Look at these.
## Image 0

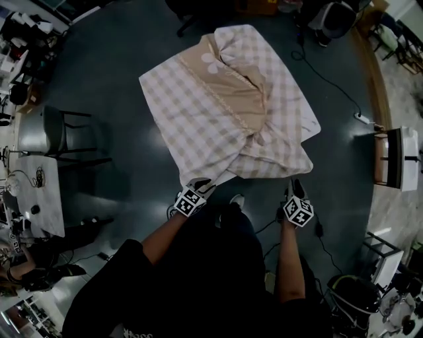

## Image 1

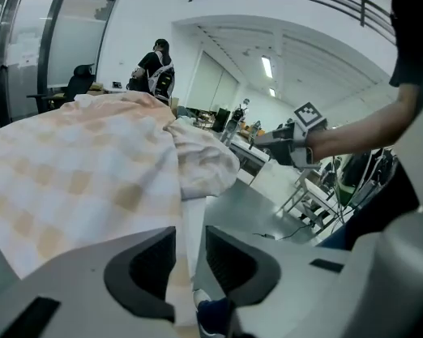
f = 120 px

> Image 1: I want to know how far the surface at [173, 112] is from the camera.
The camera's distance to the surface at [173, 112] comes out to 299 cm.
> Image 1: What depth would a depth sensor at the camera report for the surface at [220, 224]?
The surface at [220, 224] is at a depth of 112 cm.
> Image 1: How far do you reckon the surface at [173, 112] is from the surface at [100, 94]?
The distance from the surface at [173, 112] to the surface at [100, 94] is 192 cm.
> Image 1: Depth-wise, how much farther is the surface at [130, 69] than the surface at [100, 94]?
The depth of the surface at [130, 69] exceeds that of the surface at [100, 94] by 33 cm.
